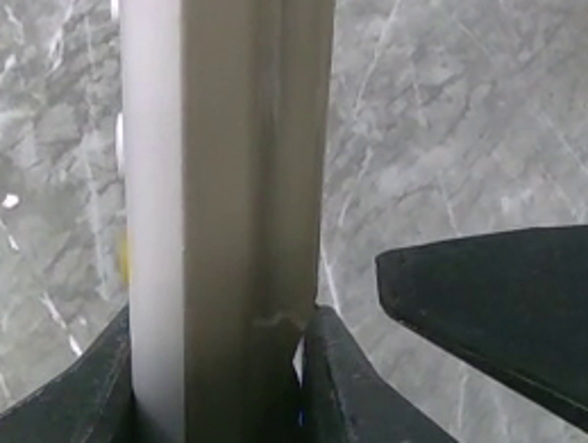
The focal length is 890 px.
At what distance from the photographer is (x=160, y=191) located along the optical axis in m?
0.089

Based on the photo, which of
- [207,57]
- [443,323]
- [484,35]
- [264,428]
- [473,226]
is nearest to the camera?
[207,57]

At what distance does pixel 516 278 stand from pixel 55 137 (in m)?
0.291

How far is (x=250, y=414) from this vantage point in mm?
101

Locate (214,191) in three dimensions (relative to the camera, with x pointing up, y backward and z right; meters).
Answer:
(0.003, -0.088, -0.008)

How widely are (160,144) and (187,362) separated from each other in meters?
0.025

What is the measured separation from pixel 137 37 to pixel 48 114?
0.335 metres

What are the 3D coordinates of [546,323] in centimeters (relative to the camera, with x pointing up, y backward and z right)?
(-1.7, -14.7, 4.1)

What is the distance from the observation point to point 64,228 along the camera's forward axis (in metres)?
0.392

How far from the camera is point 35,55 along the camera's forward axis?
0.408 meters

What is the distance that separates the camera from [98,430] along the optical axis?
0.090 meters

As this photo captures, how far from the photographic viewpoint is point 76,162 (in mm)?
402

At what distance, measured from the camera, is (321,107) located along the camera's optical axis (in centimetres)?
10.1

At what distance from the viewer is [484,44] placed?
49.6 cm

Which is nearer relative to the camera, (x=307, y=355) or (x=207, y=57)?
(x=207, y=57)

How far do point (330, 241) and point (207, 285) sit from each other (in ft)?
1.124

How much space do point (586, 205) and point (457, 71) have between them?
0.103 meters

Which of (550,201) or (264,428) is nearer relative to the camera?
(264,428)

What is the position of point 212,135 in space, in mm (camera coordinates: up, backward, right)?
(8, -86, -8)

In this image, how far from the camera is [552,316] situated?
148 mm

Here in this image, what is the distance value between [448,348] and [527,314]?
0.014 m

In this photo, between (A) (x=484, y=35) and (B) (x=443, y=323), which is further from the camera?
(A) (x=484, y=35)

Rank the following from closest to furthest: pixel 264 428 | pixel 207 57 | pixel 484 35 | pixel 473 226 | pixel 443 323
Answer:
pixel 207 57 < pixel 264 428 < pixel 443 323 < pixel 473 226 < pixel 484 35
